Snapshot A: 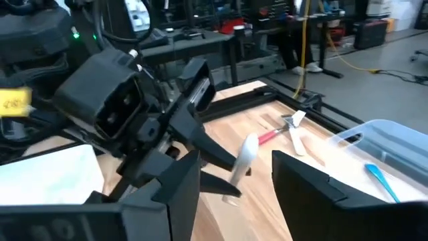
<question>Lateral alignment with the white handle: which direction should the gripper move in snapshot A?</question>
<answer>right</answer>
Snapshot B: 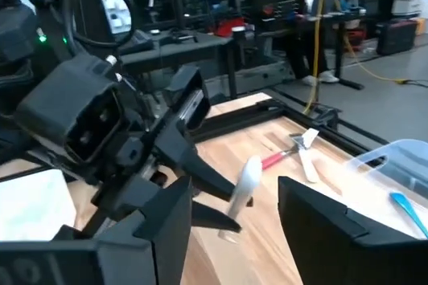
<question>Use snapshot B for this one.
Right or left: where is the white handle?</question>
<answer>right</answer>
